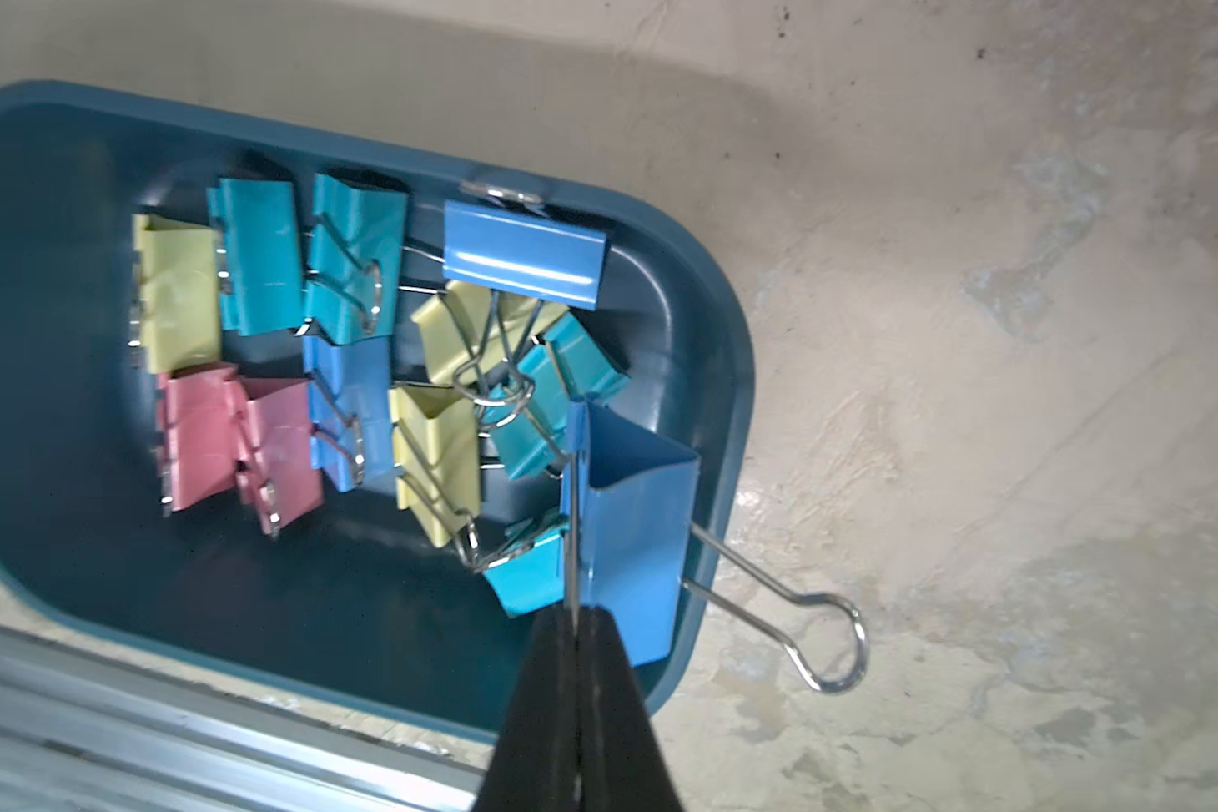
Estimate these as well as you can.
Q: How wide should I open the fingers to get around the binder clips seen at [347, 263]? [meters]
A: 0.033 meters
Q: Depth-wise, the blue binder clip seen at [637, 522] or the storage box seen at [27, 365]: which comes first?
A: the blue binder clip
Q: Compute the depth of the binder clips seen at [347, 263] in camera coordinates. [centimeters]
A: 19.5 centimeters
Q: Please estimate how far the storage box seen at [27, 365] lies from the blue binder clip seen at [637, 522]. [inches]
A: 8.7 inches
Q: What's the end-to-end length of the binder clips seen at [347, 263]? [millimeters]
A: 52 millimeters
